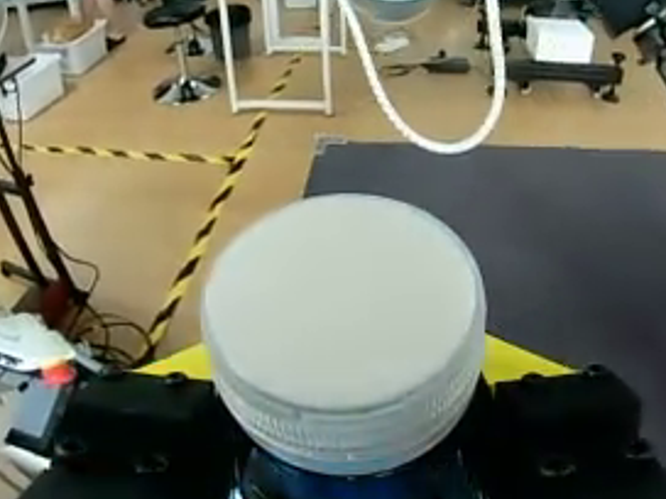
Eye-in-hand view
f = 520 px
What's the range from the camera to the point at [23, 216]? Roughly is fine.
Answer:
approximately 1.7 m
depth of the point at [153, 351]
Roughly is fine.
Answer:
approximately 1.3 m
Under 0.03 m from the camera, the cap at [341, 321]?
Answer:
no
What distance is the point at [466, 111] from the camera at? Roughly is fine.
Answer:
approximately 2.2 m
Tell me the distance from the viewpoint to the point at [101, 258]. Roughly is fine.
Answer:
approximately 1.6 m
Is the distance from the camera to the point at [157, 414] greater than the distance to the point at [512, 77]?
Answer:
no
